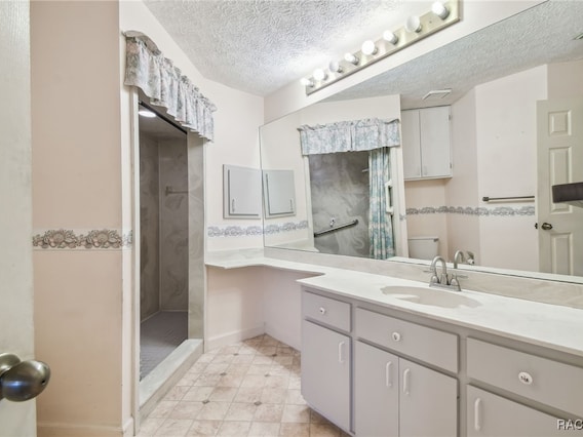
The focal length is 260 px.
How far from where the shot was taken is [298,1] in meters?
1.51

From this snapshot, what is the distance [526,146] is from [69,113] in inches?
90.5

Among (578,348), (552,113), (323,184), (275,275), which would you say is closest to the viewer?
(578,348)

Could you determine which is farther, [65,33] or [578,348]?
[65,33]

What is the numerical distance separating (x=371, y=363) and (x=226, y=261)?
1557 millimetres

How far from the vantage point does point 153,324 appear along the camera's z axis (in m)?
2.99

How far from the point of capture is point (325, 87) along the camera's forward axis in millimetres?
2095

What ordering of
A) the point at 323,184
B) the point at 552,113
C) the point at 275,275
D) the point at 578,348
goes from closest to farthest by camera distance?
the point at 578,348 → the point at 552,113 → the point at 323,184 → the point at 275,275

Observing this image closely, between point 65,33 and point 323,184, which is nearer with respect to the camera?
point 65,33

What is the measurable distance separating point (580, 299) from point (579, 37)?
3.62 ft

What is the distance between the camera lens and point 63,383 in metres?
1.45

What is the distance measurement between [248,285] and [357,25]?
230 centimetres

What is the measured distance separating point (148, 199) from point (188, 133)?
1394mm

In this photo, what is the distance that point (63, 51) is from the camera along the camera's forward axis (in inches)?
56.5

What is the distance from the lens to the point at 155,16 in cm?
168

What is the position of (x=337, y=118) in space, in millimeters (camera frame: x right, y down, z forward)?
(363, -782, 2017)

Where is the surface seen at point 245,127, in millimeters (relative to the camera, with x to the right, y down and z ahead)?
(-444, -901, 2610)

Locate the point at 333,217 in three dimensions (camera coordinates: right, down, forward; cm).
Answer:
(34, 0, 207)

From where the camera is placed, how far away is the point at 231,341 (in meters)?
2.49

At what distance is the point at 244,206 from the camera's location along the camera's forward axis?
2565mm

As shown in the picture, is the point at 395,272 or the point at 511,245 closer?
the point at 511,245

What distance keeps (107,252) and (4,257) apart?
1184 millimetres

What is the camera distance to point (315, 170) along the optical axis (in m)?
2.20
